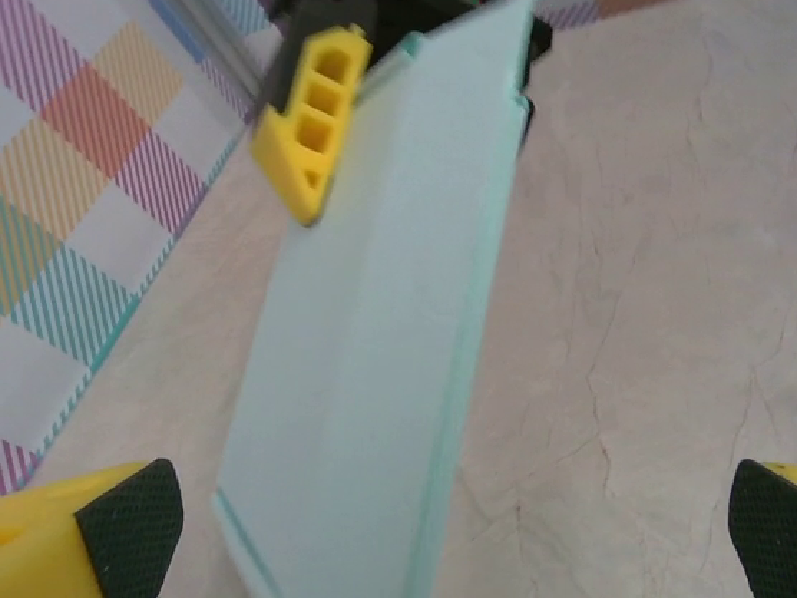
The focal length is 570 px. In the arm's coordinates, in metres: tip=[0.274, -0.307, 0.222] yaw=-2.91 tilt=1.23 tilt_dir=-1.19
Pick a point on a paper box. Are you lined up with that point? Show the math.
Paper box: at (380, 353)
Where the gripper would land, going straight down: below the picture
Gap right in the picture ≈ -0.021 m
Gap up in the picture ≈ 0.040 m
Picture right, in the arm's axes = (cos(yaw), sin(yaw)) = (cos(-2.91), sin(-2.91)) = (-0.973, -0.230)
Picture up, in the arm's axes = (-sin(yaw), cos(yaw)) = (0.230, -0.973)
Move = gap right × picture right + gap up × picture up = -0.021 × (-0.973, -0.230) + 0.040 × (0.230, -0.973) = (0.030, -0.034) m
Target = tip + move = (0.274, -0.307) + (0.030, -0.034) = (0.304, -0.341) m
Length of the move = √(0.030² + (-0.034)²) = 0.045 m
Lined up (within 0.02 m)? 0.045 ≥ 0.02, so no
